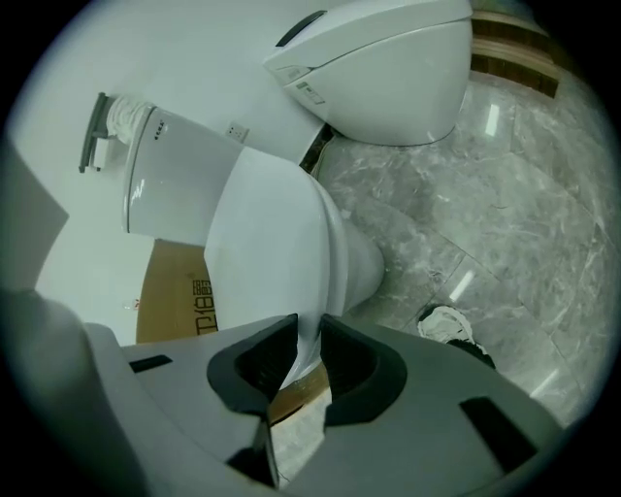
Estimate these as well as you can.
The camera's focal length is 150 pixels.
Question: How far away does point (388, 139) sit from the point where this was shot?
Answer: 18.2 inches

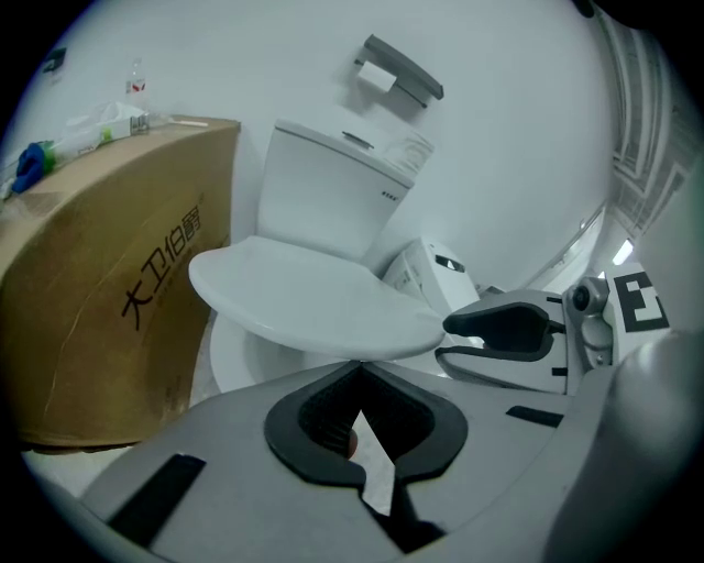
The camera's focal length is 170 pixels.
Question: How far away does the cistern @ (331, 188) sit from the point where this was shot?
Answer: 14.4 inches

